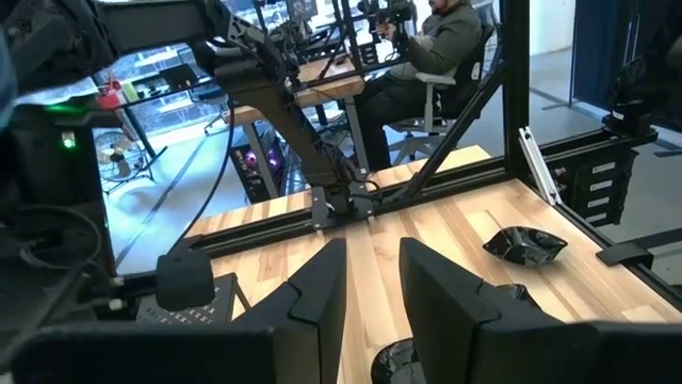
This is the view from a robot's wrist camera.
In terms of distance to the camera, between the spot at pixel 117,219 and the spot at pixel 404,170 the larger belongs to the spot at pixel 117,219.
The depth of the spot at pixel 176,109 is 435.2 cm.
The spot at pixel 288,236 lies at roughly 71.5 cm from the camera.
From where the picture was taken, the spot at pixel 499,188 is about 68.5 cm away.
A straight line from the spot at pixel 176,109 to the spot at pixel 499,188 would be 452.6 cm long.
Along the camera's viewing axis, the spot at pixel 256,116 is 184.7 cm out.
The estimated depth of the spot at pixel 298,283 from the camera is 7.4 cm.
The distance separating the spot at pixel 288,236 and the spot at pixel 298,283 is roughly 65.3 cm.
